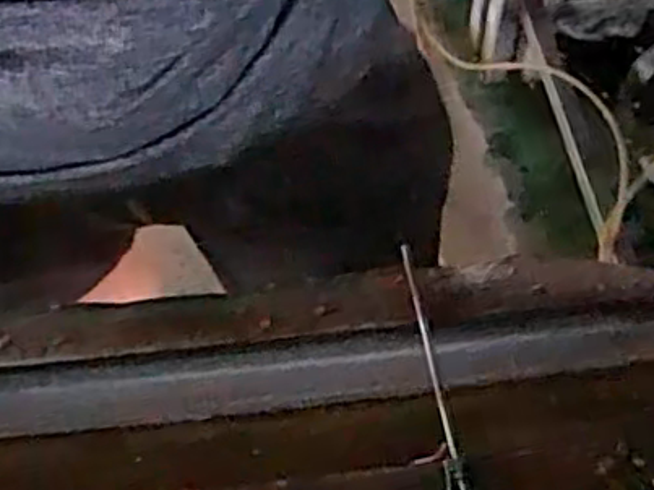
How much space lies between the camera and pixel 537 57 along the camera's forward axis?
140.9cm

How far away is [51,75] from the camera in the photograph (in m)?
0.41

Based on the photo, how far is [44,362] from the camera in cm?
46.5

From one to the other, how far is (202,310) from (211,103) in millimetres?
107

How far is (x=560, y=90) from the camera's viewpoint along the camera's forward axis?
4.366ft

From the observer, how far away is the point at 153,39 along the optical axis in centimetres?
40.8

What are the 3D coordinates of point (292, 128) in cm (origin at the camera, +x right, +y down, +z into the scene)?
(-2.0, -6.9, 54.7)

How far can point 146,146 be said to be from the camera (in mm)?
479

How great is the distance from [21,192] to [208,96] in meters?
0.12

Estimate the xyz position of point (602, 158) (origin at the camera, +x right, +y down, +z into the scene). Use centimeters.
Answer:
(37.1, -11.8, 124.4)

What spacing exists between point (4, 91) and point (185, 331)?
5.75 inches

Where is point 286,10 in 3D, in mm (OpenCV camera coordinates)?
(-22, -125, 486)

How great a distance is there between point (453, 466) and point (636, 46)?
1.33 meters

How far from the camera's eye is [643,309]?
0.47m

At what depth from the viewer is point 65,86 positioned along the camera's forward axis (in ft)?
1.35

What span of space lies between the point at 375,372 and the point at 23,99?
23.6 centimetres

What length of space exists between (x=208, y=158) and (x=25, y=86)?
0.13 m

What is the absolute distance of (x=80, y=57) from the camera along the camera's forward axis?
402mm
